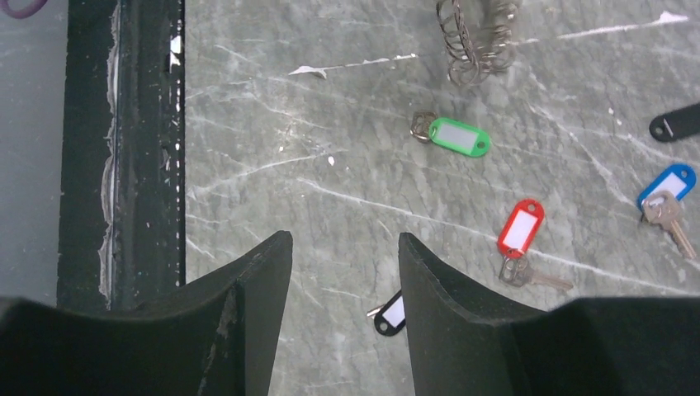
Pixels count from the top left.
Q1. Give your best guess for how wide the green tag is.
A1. 2.3 centimeters

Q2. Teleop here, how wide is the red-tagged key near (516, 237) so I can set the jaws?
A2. 2.3 centimeters

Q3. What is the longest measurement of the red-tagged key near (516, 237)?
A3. 5.0 centimeters

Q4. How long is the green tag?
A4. 5.0 centimeters

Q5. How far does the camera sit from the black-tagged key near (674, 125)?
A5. 27.2 centimeters

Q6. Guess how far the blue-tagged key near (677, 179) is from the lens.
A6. 26.7 centimeters

